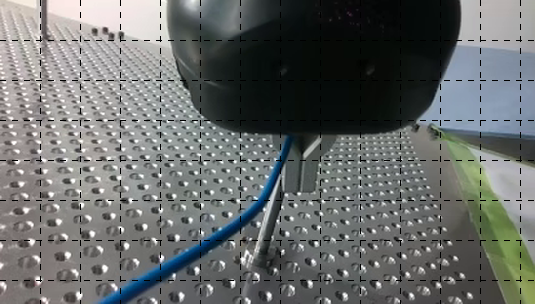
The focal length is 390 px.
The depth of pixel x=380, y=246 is 0.27m.
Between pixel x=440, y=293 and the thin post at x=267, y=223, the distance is 0.12m.
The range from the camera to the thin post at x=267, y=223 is 0.21m.
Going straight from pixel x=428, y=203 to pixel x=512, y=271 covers 0.09m.
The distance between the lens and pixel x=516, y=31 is 1.08m.
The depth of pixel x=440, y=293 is 0.24m.
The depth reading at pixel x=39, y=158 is 0.27m.
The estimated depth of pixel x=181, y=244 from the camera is 0.22m.
